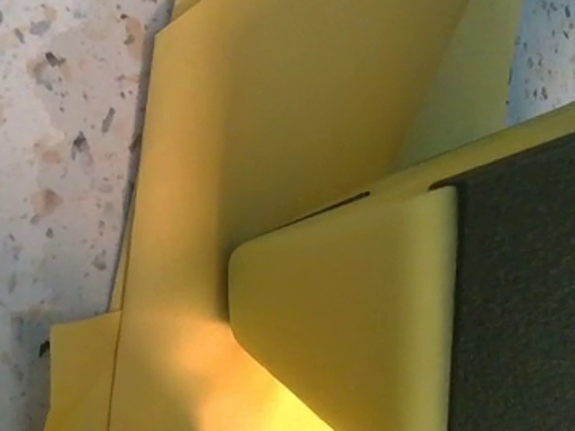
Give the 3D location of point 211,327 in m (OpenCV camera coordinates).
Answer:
(-0.012, 0.017, 0.093)

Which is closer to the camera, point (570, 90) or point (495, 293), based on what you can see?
point (495, 293)

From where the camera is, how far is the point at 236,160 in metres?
0.096

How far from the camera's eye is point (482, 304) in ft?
0.217

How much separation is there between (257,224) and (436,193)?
0.128ft

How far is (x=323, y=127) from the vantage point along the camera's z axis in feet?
0.360

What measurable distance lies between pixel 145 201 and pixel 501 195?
46 mm

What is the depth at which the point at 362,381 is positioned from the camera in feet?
0.241

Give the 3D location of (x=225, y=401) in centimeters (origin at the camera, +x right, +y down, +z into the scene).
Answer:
(-1.0, 2.9, 9.6)

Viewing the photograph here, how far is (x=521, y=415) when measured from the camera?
6.5 cm

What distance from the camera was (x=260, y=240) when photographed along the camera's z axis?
8.7cm

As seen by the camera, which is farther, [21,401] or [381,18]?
[381,18]

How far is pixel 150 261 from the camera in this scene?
0.282 ft

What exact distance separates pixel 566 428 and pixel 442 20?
0.307 feet

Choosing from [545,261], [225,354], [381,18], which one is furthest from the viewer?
[381,18]

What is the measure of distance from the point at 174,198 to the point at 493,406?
0.049 metres

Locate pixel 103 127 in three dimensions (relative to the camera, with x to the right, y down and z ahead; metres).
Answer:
(-0.025, -0.012, 0.082)

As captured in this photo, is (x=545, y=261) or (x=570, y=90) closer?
(x=545, y=261)

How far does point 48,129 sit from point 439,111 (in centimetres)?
8.6

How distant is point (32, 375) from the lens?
7.5 centimetres

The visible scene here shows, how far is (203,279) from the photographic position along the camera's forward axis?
0.302 ft

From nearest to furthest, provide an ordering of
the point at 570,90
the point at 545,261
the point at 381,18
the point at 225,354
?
the point at 545,261 → the point at 225,354 → the point at 381,18 → the point at 570,90
